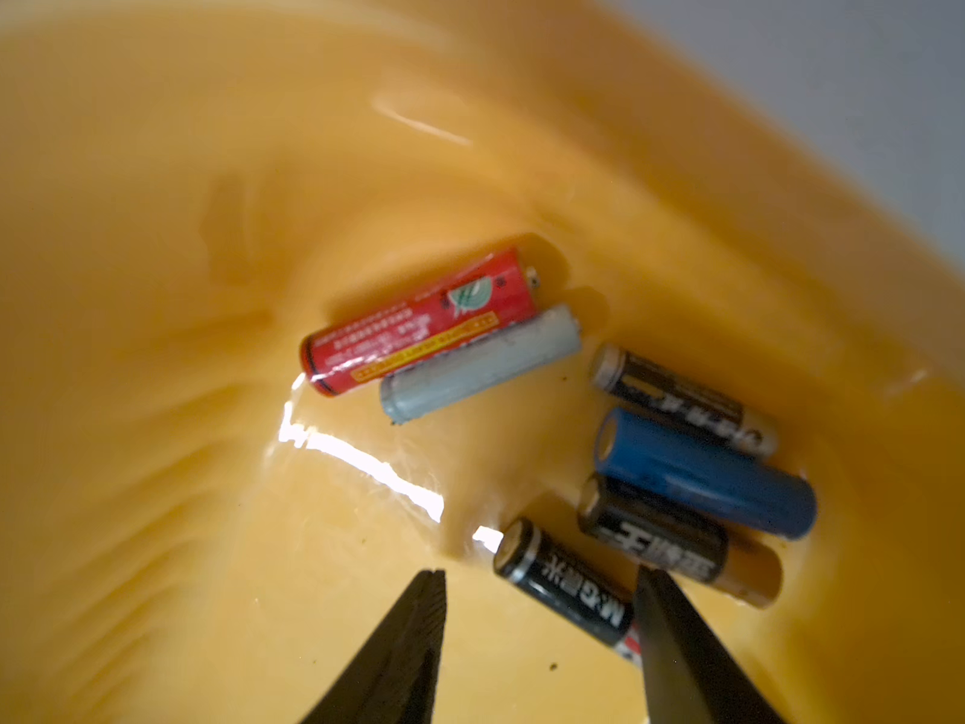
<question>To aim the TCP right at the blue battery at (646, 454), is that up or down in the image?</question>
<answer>up</answer>
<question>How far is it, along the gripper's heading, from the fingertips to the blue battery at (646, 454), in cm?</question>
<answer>0.5 cm</answer>
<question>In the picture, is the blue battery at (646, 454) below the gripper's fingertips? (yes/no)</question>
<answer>no</answer>
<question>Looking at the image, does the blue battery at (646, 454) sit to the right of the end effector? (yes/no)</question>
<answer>yes</answer>
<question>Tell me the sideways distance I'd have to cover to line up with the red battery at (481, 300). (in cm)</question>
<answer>left: 1.1 cm</answer>
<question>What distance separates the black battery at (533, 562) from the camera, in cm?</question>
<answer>9.3 cm</answer>
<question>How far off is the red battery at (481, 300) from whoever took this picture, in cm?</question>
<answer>7.8 cm</answer>
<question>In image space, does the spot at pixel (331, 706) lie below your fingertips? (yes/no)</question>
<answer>yes</answer>
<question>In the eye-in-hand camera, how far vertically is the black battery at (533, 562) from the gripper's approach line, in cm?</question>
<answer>up: 0.8 cm</answer>
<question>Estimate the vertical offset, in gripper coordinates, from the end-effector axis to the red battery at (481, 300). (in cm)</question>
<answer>up: 6.3 cm</answer>
